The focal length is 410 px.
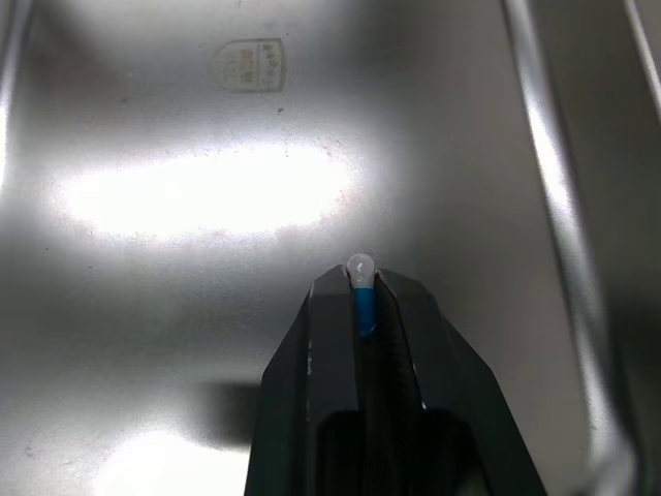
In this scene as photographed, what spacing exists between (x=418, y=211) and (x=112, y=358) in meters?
0.09

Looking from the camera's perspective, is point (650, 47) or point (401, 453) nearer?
point (401, 453)

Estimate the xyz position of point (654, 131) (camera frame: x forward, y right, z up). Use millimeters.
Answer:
(94, 77, 28)

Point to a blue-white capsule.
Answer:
(359, 285)

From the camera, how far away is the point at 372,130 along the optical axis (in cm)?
11.6

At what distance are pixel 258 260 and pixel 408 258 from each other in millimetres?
39

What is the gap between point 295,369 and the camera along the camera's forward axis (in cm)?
6.8

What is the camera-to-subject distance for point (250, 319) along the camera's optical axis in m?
0.10

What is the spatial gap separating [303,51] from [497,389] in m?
0.11

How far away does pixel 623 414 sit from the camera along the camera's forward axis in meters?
0.09

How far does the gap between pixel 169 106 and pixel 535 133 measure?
0.11m

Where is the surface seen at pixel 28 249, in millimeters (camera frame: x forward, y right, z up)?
(105, -79, 0)

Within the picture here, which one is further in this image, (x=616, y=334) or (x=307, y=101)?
(x=307, y=101)

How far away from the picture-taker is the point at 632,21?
103mm

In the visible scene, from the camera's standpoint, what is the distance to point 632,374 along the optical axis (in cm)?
9.3

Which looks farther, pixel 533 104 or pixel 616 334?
pixel 533 104

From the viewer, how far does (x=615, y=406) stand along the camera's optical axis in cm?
9.5

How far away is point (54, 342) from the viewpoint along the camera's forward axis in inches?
3.91
